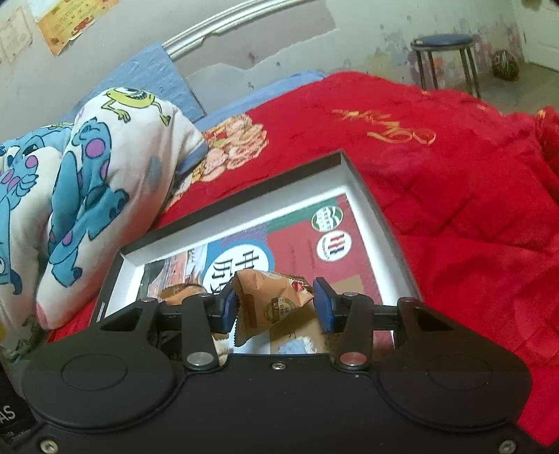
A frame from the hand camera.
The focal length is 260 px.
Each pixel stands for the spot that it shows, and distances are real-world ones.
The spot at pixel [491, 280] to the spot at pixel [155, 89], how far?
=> 44.3 inches
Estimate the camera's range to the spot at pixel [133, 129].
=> 13.9 inches
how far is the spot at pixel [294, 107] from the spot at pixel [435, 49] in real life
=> 29.0 inches
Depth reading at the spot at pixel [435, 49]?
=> 27.6 inches
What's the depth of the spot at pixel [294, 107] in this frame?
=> 19.5 inches
